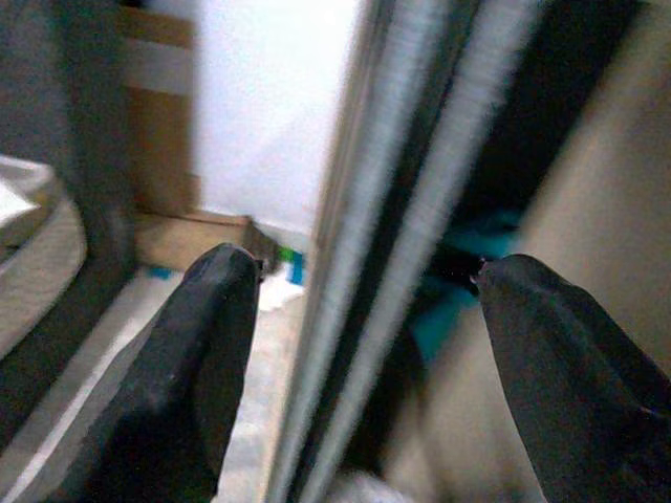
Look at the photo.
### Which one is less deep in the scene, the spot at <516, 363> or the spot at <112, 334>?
Of the spot at <516, 363> and the spot at <112, 334>, the one in front from the camera's view is the spot at <516, 363>.

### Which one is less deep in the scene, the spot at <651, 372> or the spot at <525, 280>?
Of the spot at <651, 372> and the spot at <525, 280>, the one in front from the camera's view is the spot at <651, 372>.

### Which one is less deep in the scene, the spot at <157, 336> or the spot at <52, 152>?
Of the spot at <157, 336> and the spot at <52, 152>, the one in front from the camera's view is the spot at <157, 336>.

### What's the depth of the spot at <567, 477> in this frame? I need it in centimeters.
Measured from the camera, the spot at <567, 477> is 6.9 cm away.

